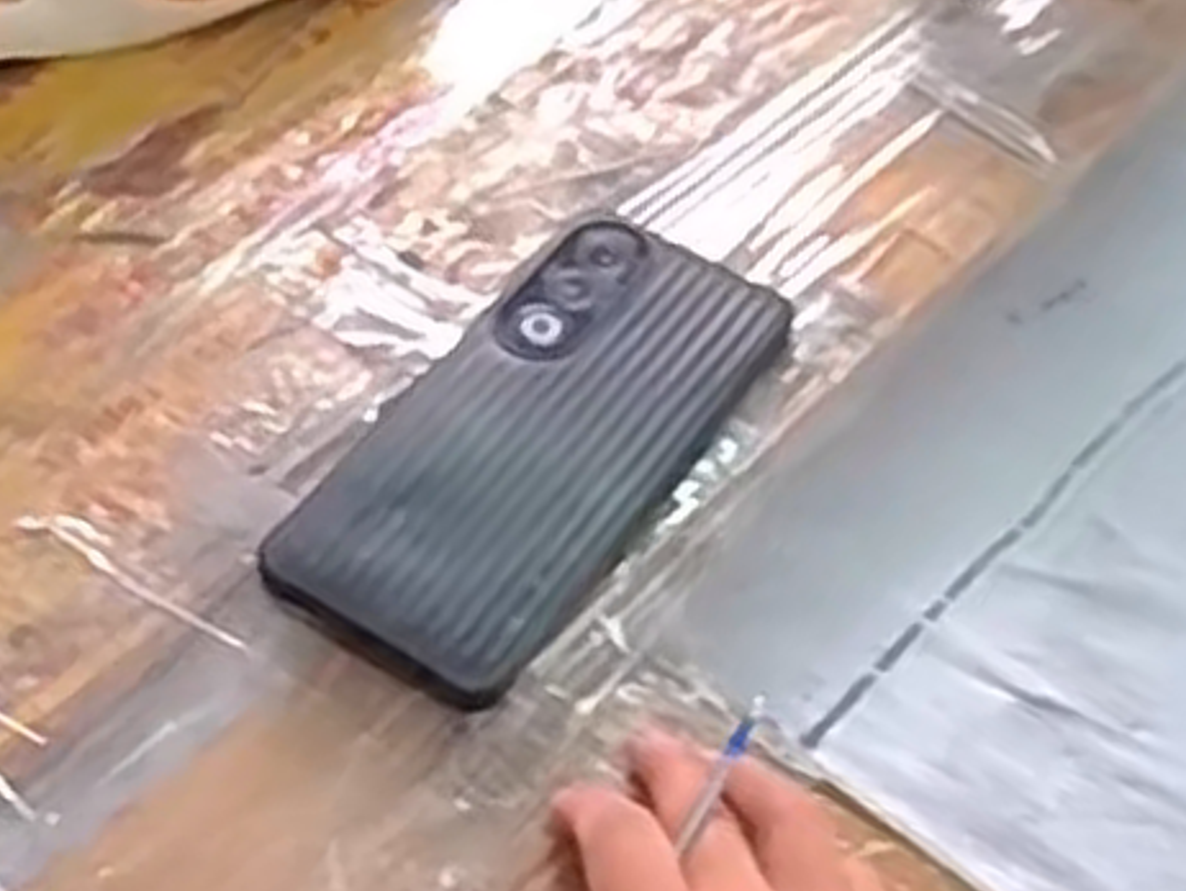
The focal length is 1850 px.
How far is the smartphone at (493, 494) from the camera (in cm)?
52.4
